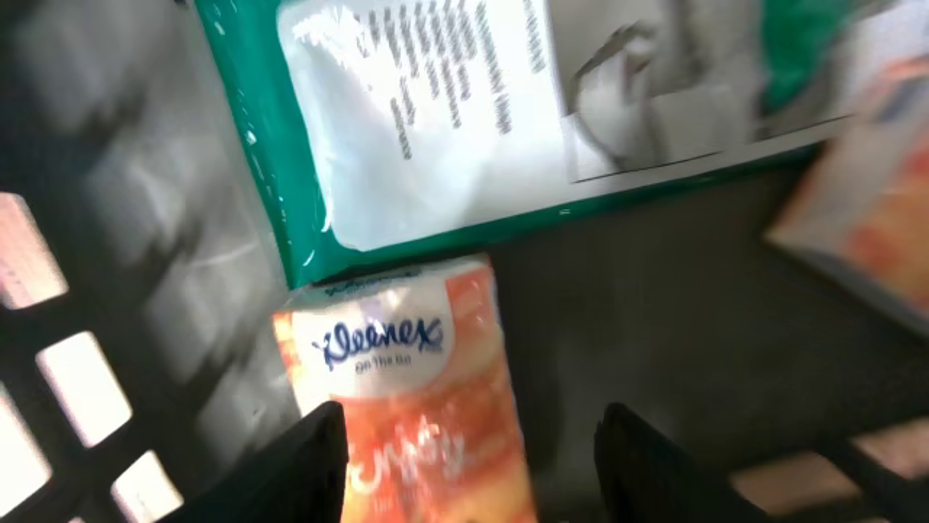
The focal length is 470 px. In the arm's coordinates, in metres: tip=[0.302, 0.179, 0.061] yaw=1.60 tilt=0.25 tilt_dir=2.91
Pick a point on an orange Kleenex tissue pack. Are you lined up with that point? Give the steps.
Orange Kleenex tissue pack: at (399, 379)
Going straight down, the gripper lands at: (460, 393)
Offset right in the image ≈ -0.013 m
Offset up in the image ≈ 0.003 m
Image right, in the arm's axes = (cos(yaw), sin(yaw)) = (cos(1.60), sin(1.60)) = (-0.029, 1.000)
Image up, in the arm's axes = (-sin(yaw), cos(yaw)) = (-1.000, -0.029)
Move = offset right × image right + offset up × image up = -0.013 × (-0.029, 1.000) + 0.003 × (-1.000, -0.029) = (-0.003, -0.013) m
New position = tip + move = (0.302, 0.179) + (-0.003, -0.013) = (0.299, 0.166) m
Length of the move = √((-0.003)² + (-0.013)²) = 0.013 m
Lined up (within 0.02 m)? 0.013 < 0.02, so yes
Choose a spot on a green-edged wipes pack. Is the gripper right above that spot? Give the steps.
Green-edged wipes pack: at (479, 116)
Going straight down, the gripper lands at: (460, 393)
Offset right in the image ≈ 0.005 m
Offset up in the image ≈ 0.062 m
Image right, in the arm's axes = (cos(yaw), sin(yaw)) = (cos(1.60), sin(1.60)) = (-0.029, 1.000)
Image up, in the arm's axes = (-sin(yaw), cos(yaw)) = (-1.000, -0.029)
Move = offset right × image right + offset up × image up = 0.005 × (-0.029, 1.000) + 0.062 × (-1.000, -0.029) = (-0.062, 0.003) m
New position = tip + move = (0.302, 0.179) + (-0.062, 0.003) = (0.240, 0.182) m
Length of the move = √((-0.062)² + 0.003²) = 0.062 m
Lined up (within 0.02 m)? 0.062 ≥ 0.02, so no
